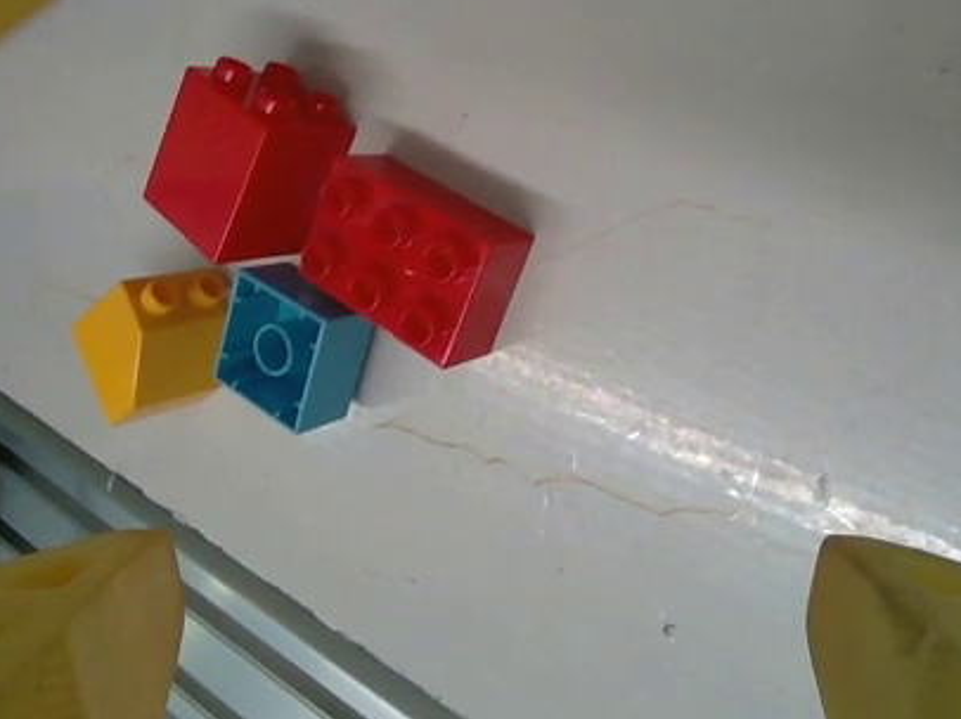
[request] The yellow lego seen at (147, 341), left or right of the fingertips, and how much?
A: left: 0.091 meters
B: right: 0.091 meters
[reply] A
[request] The blue lego seen at (294, 346), left or right of the fingertips, and how much?
A: left: 0.049 meters
B: right: 0.049 meters
[reply] A
[request] The red lego seen at (405, 251), left or right of the fingertips, and how much?
[reply] left: 0.020 meters
